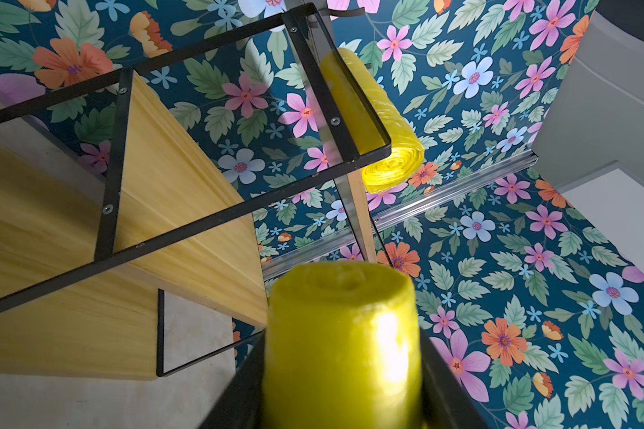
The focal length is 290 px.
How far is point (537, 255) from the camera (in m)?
0.753
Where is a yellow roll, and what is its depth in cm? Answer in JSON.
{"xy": [343, 348], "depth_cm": 6.3}
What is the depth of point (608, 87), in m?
1.631
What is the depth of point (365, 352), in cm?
6.4
